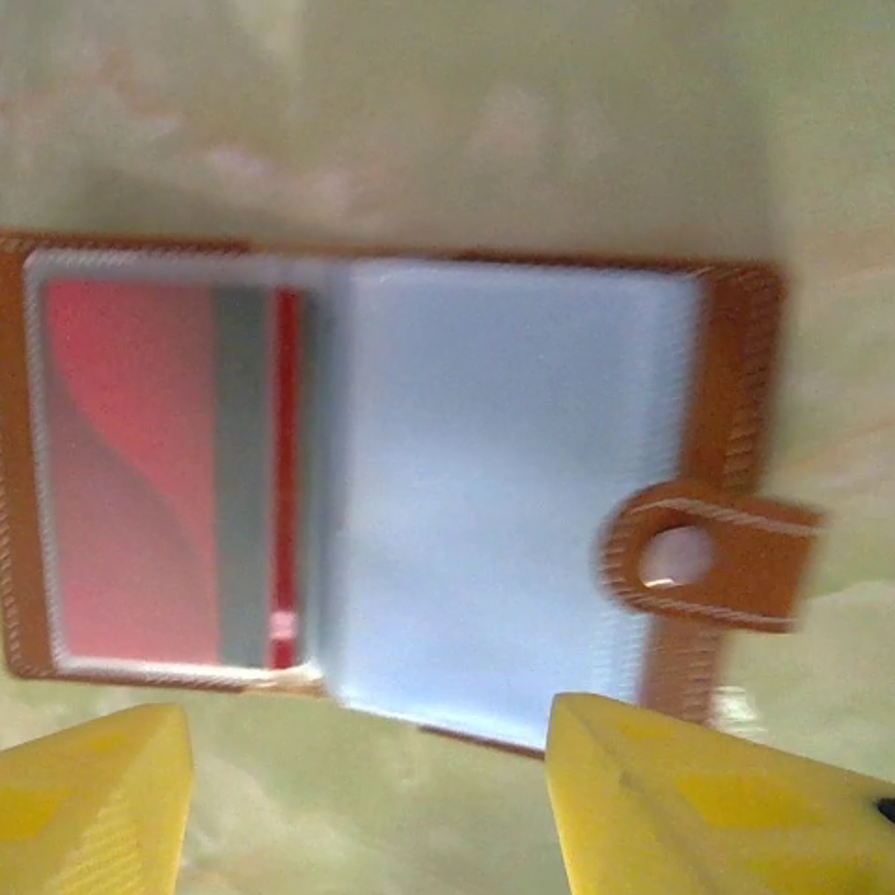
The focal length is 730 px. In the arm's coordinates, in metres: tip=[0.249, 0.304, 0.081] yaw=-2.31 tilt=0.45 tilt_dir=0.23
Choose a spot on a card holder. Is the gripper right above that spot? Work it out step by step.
Card holder: at (340, 474)
Going straight down, the gripper lands at: (471, 582)
Error right in the picture ≈ -0.027 m
Error up in the picture ≈ 0.020 m
Picture right, in the arm's axes = (cos(yaw), sin(yaw)) = (cos(-2.31), sin(-2.31)) = (-0.674, -0.739)
Picture up, in the arm's axes = (-sin(yaw), cos(yaw)) = (0.739, -0.674)
Move = error right * picture right + error up * picture up = -0.027 * (-0.674, -0.739) + 0.020 * (0.739, -0.674) = (0.033, 0.006) m
Target = tip + move = (0.249, 0.304) + (0.033, 0.006) = (0.282, 0.310) m
Distance to move = sqrt(0.033^2 + 0.006^2) = 0.034 m
Lined up (within 0.02 m)? 0.034 >= 0.02, so no
